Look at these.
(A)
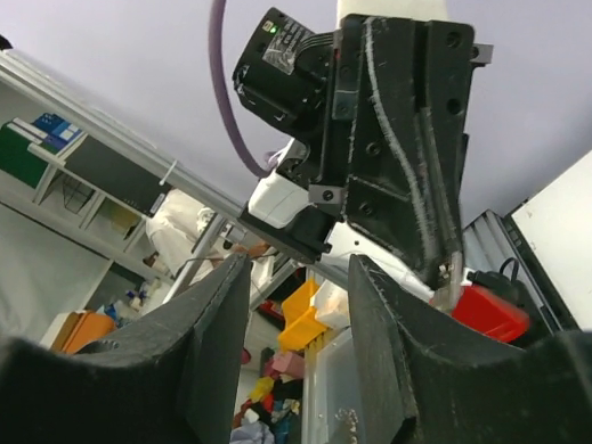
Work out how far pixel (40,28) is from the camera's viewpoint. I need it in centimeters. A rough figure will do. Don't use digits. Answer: Seventy-one centimetres.
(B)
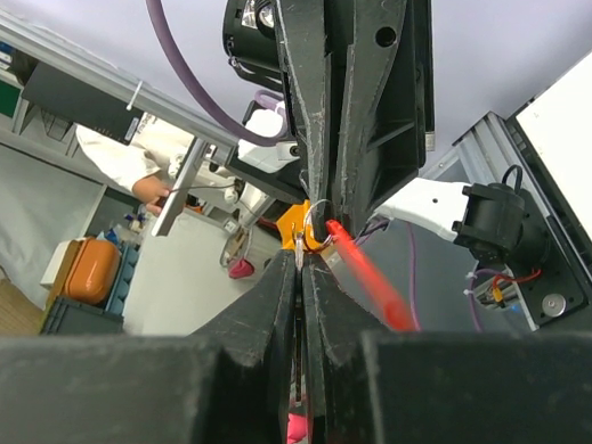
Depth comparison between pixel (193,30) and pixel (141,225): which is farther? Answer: Pixel (141,225).
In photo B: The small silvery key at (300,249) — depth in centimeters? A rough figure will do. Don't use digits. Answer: Fourteen centimetres.
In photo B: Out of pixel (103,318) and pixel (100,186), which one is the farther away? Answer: Pixel (100,186).
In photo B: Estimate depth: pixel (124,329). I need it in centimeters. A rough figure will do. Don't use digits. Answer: Two hundred thirty-eight centimetres.
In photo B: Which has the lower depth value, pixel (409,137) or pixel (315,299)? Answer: Pixel (315,299).
